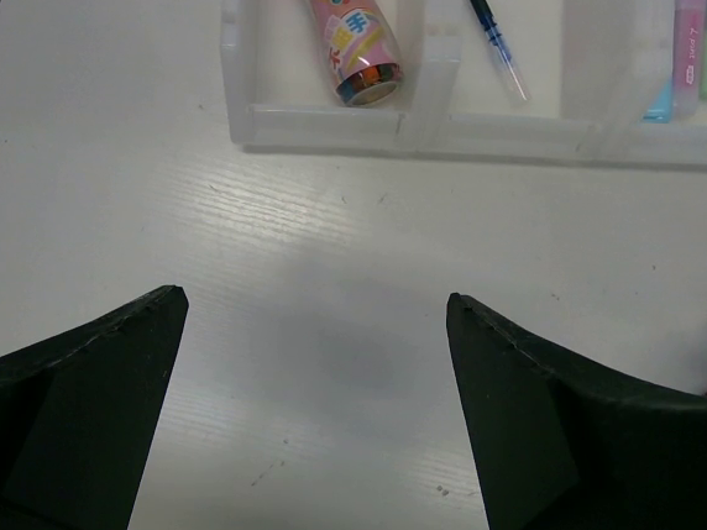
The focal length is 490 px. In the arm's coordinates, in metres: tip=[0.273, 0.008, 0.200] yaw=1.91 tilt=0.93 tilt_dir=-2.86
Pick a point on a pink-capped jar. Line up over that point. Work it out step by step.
Pink-capped jar: pixel (361, 57)
Where the gripper would land: (305, 282)
Offset right in the picture ≈ 0.031 m
Offset up in the picture ≈ 0.136 m
Picture right, in the arm's axes = (cos(yaw), sin(yaw)) = (cos(1.91), sin(1.91)) = (-0.333, 0.943)
Picture up, in the arm's axes = (-sin(yaw), cos(yaw)) = (-0.943, -0.333)
Move = offset right × picture right + offset up × picture up = 0.031 × (-0.333, 0.943) + 0.136 × (-0.943, -0.333) = (-0.139, -0.016) m
New position = tip + move = (0.273, 0.008) + (-0.139, -0.016) = (0.134, -0.008) m
Length of the move = √((-0.139)² + (-0.016)²) = 0.140 m
Lined up to begin with (within 0.02 m)? 0.140 ≥ 0.02, so no
